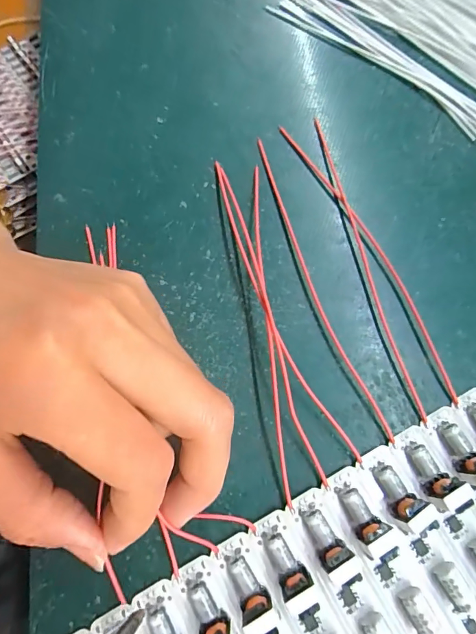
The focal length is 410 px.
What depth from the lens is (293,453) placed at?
15.4 cm

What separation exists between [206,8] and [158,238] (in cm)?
13.4

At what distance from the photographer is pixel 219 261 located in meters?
0.174

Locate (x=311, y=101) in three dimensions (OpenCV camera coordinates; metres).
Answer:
(0.035, -0.102, 0.195)

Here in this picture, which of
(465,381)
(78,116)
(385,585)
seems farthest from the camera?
(78,116)

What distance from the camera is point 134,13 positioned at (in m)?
0.212

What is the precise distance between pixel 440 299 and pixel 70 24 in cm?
22.5

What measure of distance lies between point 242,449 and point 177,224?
97 mm

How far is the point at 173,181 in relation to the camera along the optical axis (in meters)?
0.184

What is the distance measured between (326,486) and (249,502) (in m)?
0.028

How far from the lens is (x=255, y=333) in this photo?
6.54 inches

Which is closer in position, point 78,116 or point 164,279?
point 164,279

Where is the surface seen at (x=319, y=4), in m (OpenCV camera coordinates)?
(0.041, -0.160, 0.209)

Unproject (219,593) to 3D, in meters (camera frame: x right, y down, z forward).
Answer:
(-0.006, 0.094, 0.139)

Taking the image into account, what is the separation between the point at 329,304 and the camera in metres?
0.173

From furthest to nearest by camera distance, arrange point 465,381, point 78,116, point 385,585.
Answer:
point 78,116 → point 465,381 → point 385,585

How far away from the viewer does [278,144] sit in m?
0.189

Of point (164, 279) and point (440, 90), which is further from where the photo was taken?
point (440, 90)

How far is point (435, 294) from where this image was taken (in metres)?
0.171

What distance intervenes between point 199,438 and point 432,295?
115 millimetres

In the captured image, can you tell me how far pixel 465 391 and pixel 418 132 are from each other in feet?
0.388

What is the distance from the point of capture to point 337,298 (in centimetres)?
17.2
